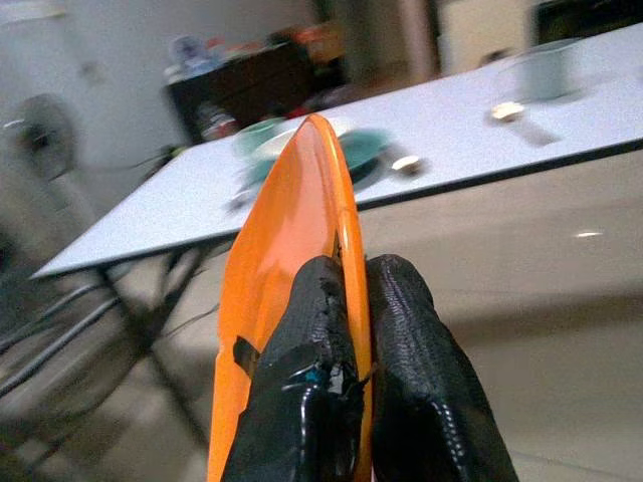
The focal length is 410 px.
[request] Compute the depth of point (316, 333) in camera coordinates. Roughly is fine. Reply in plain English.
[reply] Its depth is about 64mm.
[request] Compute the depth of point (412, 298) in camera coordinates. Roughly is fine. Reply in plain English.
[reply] Its depth is about 74mm.
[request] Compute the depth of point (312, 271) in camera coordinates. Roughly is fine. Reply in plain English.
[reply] Its depth is about 78mm.
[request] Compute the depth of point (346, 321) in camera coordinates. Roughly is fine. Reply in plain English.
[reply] Its depth is about 69mm.
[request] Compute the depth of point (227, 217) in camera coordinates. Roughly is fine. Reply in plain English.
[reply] Its depth is about 639mm.
